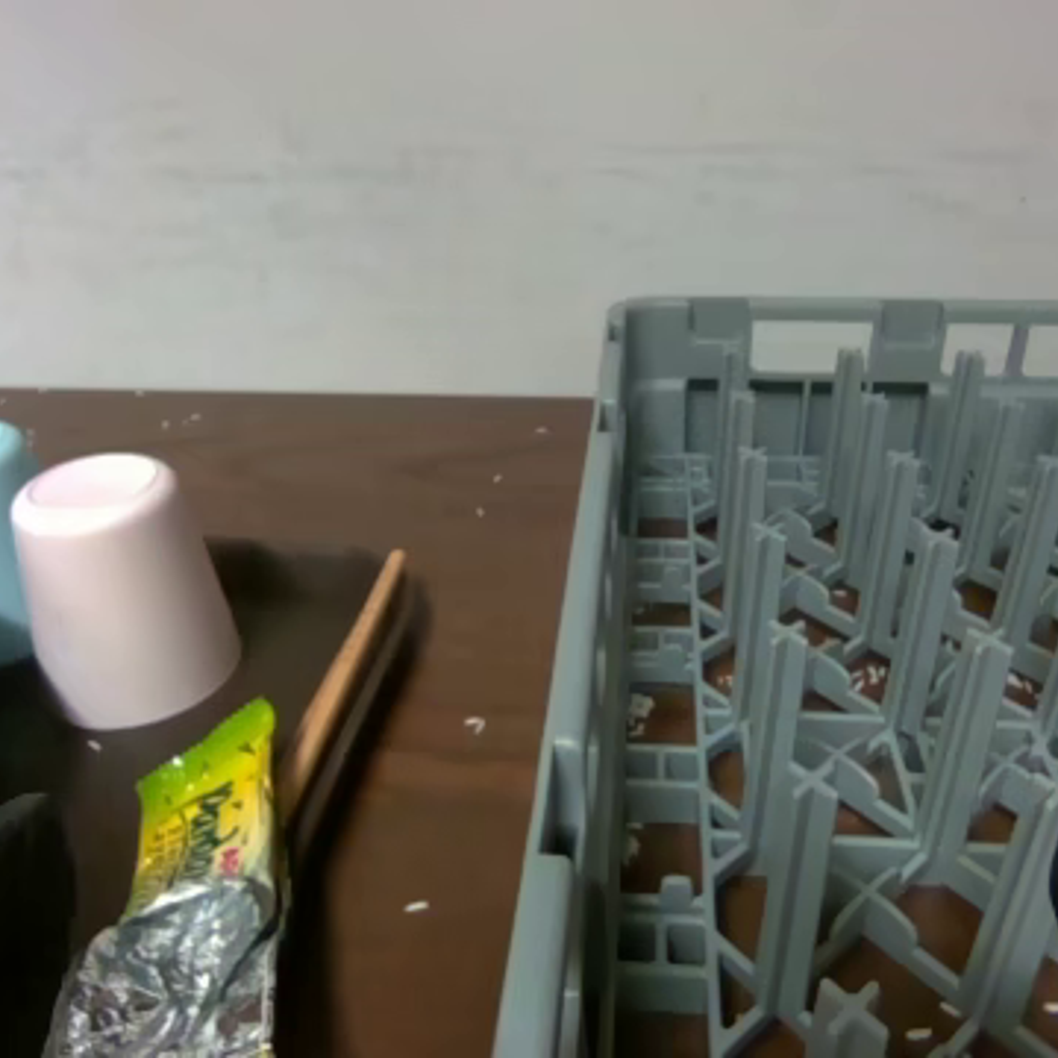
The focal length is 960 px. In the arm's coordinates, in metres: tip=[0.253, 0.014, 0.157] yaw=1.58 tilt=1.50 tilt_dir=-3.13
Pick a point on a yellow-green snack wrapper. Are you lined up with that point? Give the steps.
Yellow-green snack wrapper: pixel (198, 818)
Spot straight below the gripper: below the picture
Gap right in the picture ~ -0.118 m
Gap up in the picture ~ 0.139 m
Picture right, in the arm's axes = (cos(yaw), sin(yaw)) = (cos(1.58), sin(1.58)) = (-0.009, 1.000)
Picture up, in the arm's axes = (-sin(yaw), cos(yaw)) = (-1.000, -0.009)
Move = gap right * picture right + gap up * picture up = -0.118 * (-0.009, 1.000) + 0.139 * (-1.000, -0.009) = (-0.138, -0.119) m
Goal = tip + move = (0.253, 0.014) + (-0.138, -0.119) = (0.115, -0.105) m
Length of the move = sqrt((-0.138)**2 + (-0.119)**2) = 0.182 m
Lined up (within 0.02 m)? 0.182 >= 0.02, so no
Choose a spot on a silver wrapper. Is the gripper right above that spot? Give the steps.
Silver wrapper: pixel (166, 971)
Spot straight below the gripper: below the picture
Gap right in the picture ~ -0.109 m
Gap up in the picture ~ 0.089 m
Picture right, in the arm's axes = (cos(yaw), sin(yaw)) = (cos(1.58), sin(1.58)) = (-0.009, 1.000)
Picture up, in the arm's axes = (-sin(yaw), cos(yaw)) = (-1.000, -0.009)
Move = gap right * picture right + gap up * picture up = -0.109 * (-0.009, 1.000) + 0.089 * (-1.000, -0.009) = (-0.088, -0.110) m
Goal = tip + move = (0.253, 0.014) + (-0.088, -0.110) = (0.165, -0.096) m
Length of the move = sqrt((-0.088)**2 + (-0.110)**2) = 0.141 m
Lined up (within 0.02 m)? 0.141 >= 0.02, so no
